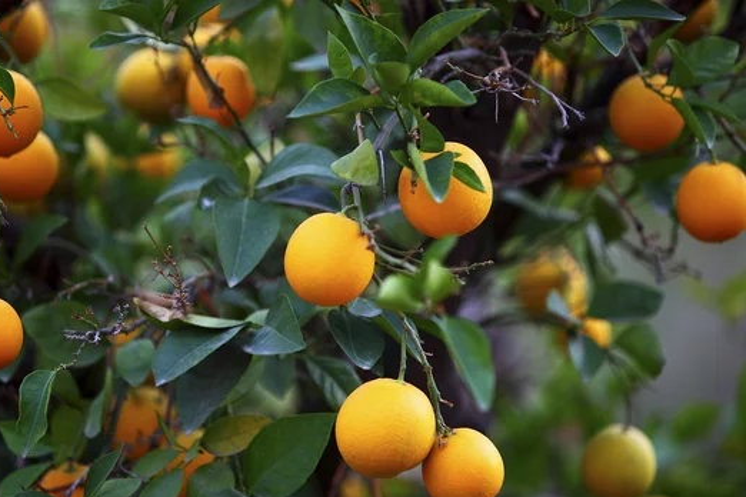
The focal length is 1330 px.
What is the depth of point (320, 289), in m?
0.87
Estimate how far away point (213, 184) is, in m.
1.10
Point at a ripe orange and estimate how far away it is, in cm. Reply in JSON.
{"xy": [385, 427], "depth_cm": 87.6}
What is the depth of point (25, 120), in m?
1.00
